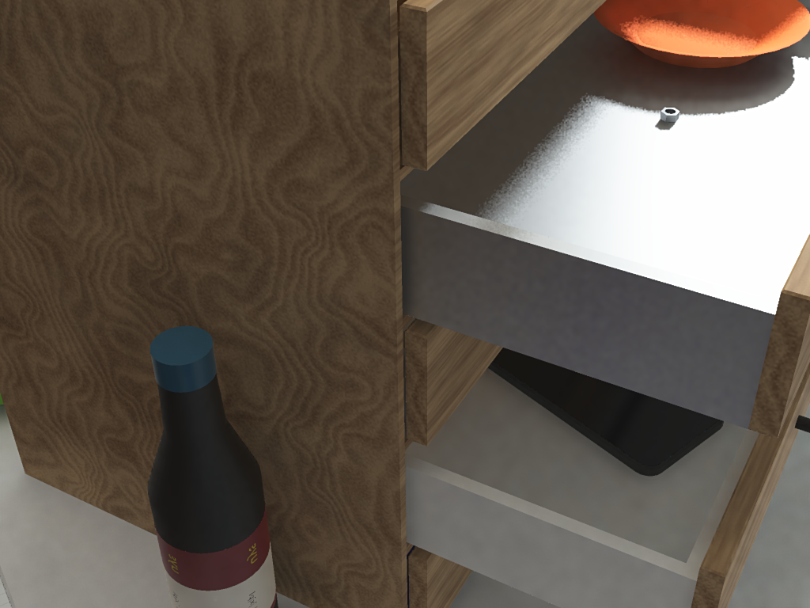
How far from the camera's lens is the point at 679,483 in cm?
65.7

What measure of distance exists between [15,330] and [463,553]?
309mm

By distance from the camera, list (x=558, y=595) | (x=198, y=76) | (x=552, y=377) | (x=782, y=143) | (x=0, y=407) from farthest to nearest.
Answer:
(x=0, y=407), (x=552, y=377), (x=782, y=143), (x=558, y=595), (x=198, y=76)

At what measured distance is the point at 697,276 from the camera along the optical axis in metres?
0.546

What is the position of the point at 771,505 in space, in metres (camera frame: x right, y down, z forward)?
(0.249, 0.136, 0.761)

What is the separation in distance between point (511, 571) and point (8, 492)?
0.380m

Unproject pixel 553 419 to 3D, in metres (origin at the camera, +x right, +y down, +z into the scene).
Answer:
(0.093, 0.072, 0.701)

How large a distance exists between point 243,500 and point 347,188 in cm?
18.7

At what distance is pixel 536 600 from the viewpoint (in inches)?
27.61

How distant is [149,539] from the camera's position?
74.4 cm

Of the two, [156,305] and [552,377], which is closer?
[156,305]

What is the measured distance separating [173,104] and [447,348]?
175 mm

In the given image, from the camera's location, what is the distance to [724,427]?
0.694 metres

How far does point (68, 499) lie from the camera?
2.539 ft

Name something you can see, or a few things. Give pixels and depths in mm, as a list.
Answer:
- plate (705, 28): 767 mm
- nut (669, 115): 667 mm

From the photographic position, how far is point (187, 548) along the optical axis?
1.922 ft

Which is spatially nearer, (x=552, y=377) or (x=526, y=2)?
(x=526, y=2)

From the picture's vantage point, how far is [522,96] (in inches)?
27.52
